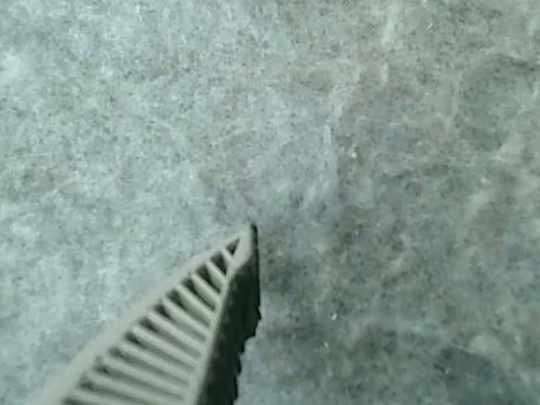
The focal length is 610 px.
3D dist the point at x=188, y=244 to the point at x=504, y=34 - 9.6 cm.
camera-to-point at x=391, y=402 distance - 13.7 cm.
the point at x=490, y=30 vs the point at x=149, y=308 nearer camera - The point at x=149, y=308.
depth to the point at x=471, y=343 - 13.8 cm.
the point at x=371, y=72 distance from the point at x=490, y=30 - 3.3 cm.
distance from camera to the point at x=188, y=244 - 14.9 cm.
